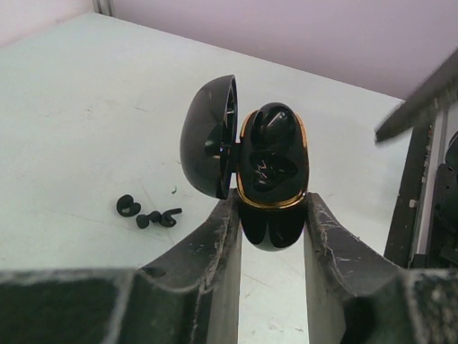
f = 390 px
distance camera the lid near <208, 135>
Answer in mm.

111 mm

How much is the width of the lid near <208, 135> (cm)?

1.7 cm

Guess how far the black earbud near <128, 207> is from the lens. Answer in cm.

43.0 cm

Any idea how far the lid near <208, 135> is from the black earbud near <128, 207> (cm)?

36.0 cm

